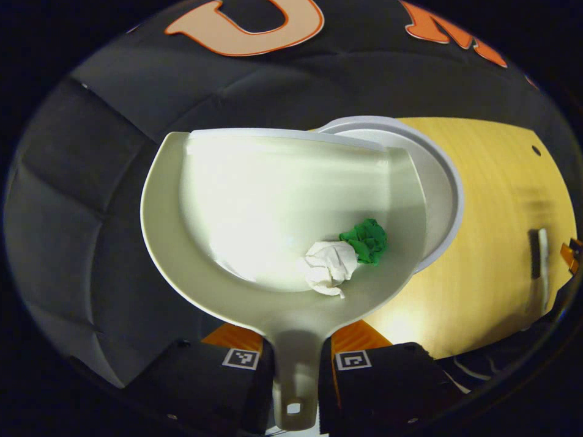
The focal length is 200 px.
What is the depth value of the pale dustpan @ (246, 200) in centimeters? -> 15.4 cm.
What is the depth value of the surface at (317, 205) in centimeters? -> 16.0 cm.
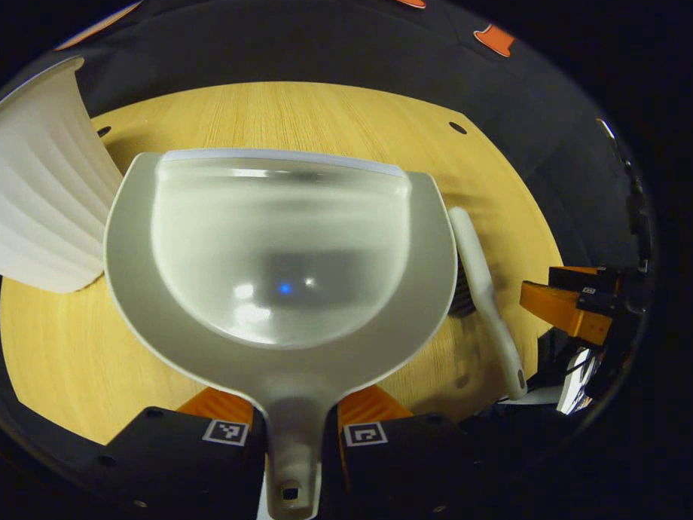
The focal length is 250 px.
What is the depth value of the surface at (268, 204) in centimeters? -> 15.1 cm.
What is the depth value of the surface at (352, 432) in centimeters? -> 6.4 cm.
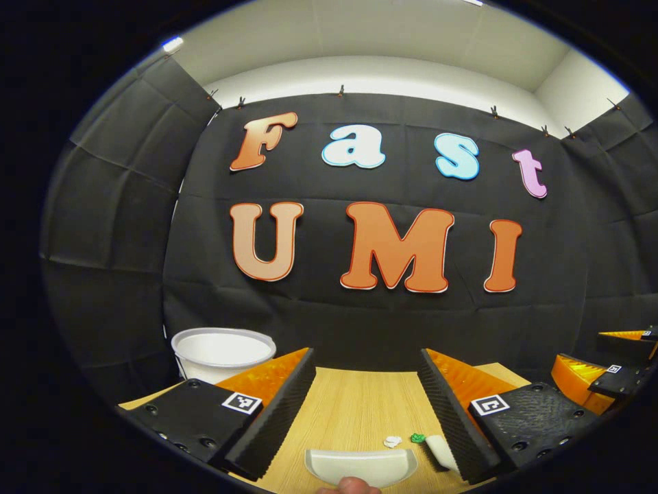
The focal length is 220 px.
What is the depth value of the surface at (446, 261) in centimeters? -> 62.4 cm.
What is the depth value of the surface at (291, 118) in centimeters? -> 72.2 cm.
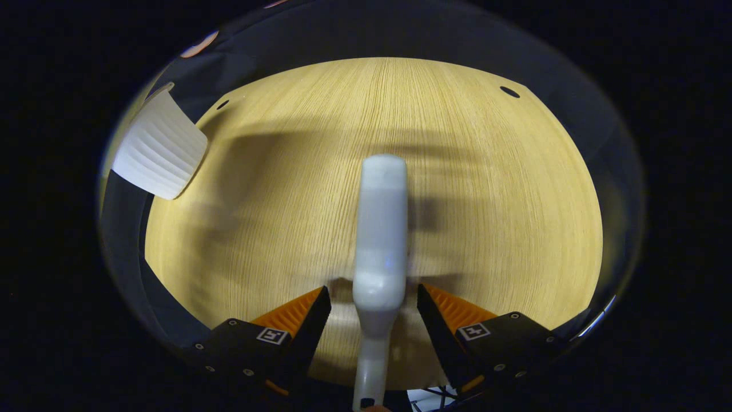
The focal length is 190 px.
What is the depth value of the surface at (445, 99) in centimeters? -> 21.2 cm.
What is the depth value of the table @ (486, 171) in centimeters? -> 16.7 cm.
